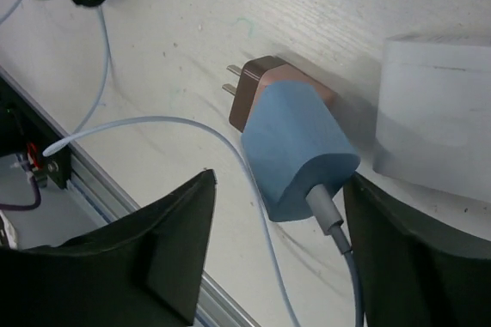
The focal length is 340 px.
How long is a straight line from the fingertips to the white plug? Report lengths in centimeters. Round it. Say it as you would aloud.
eight centimetres
